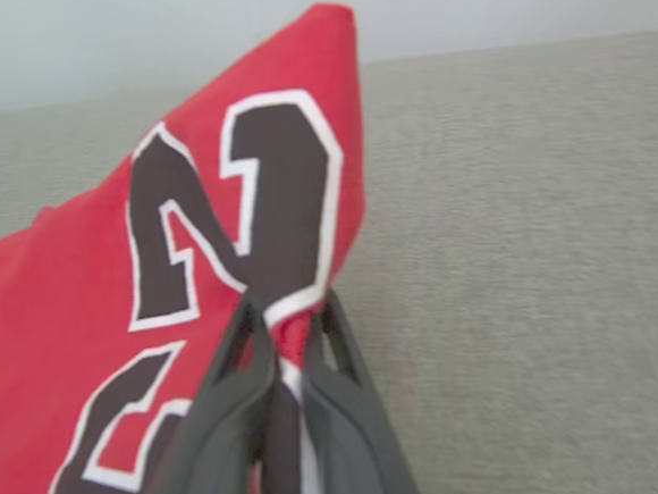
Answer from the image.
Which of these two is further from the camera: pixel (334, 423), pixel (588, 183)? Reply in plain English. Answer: I'd go with pixel (588, 183).
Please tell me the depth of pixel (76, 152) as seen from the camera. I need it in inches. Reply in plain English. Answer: It's about 12.6 inches away.
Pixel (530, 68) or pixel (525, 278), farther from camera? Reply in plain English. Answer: Pixel (530, 68) is deeper.
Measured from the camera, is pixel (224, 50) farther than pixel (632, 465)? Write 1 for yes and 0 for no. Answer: 1
